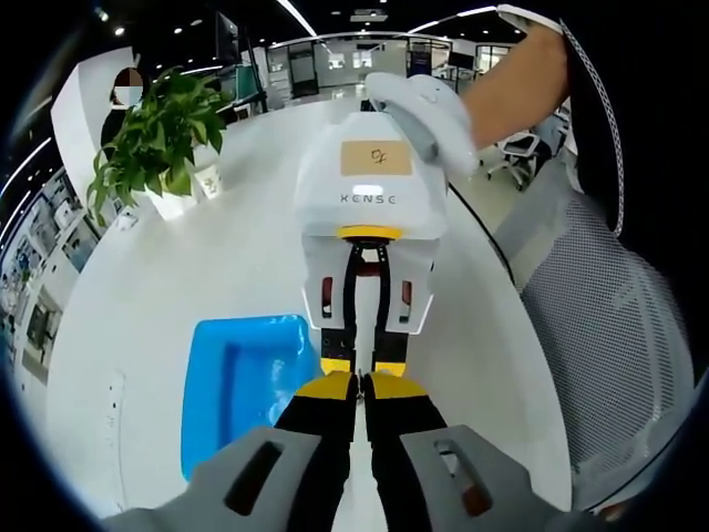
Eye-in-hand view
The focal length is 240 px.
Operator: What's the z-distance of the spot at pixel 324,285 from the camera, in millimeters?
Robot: ~149mm
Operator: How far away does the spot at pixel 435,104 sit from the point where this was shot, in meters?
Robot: ~0.069m
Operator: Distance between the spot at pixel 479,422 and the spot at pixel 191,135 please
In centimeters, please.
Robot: ~67.8cm
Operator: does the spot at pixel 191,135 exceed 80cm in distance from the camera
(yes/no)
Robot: no
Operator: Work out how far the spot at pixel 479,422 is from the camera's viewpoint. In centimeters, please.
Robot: ~16.2cm
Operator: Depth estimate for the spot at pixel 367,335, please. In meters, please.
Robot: ~0.235m
